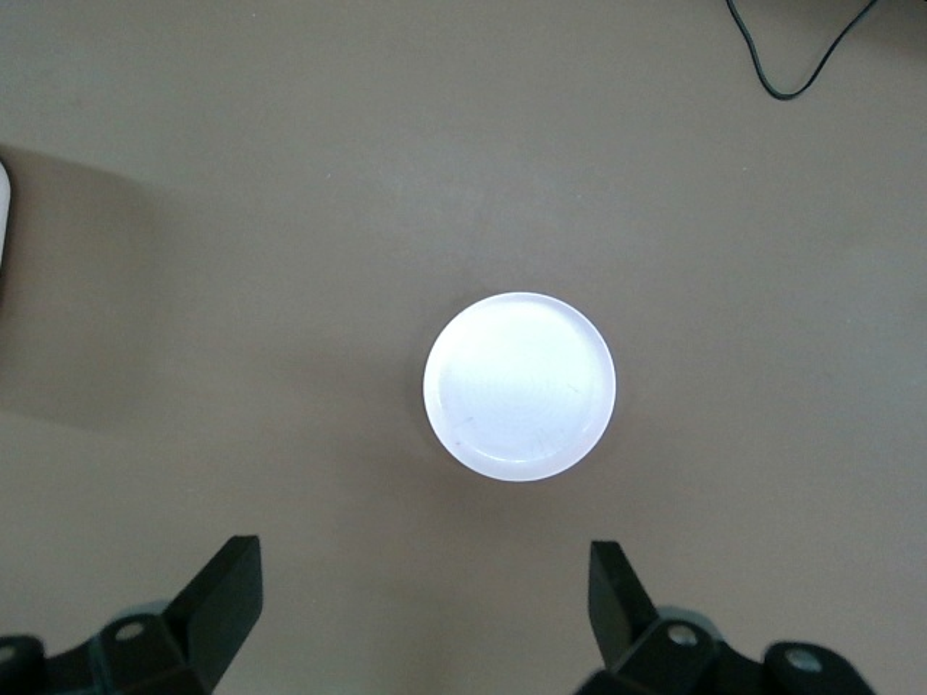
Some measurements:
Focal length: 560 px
Going 16cm along the direction the fingers point: short of the plate at (x=519, y=387) still?
Options: No | Yes
Answer:
Yes
I need to line up with the plate at (x=519, y=387). How far sideways?
Options: left 6.6cm | right 6.6cm
Answer:
right 6.6cm
